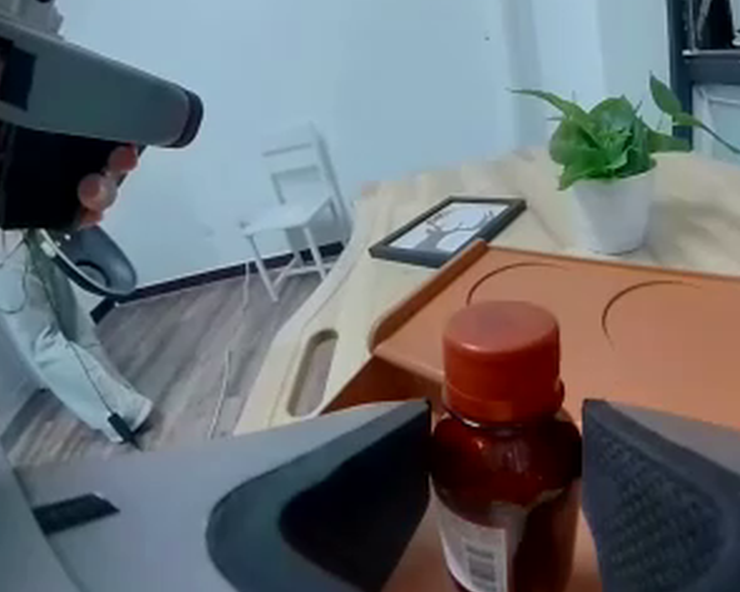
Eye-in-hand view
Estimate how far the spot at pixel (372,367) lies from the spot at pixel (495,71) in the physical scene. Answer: about 174.0 cm
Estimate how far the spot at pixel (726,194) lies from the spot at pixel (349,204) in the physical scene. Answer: about 208.5 cm
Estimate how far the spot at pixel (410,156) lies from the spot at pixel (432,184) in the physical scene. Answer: about 143.1 cm
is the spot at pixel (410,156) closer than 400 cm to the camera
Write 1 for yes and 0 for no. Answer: 1
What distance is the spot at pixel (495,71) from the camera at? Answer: about 150.5 cm
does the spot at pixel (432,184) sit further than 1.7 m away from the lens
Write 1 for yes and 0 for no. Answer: 0
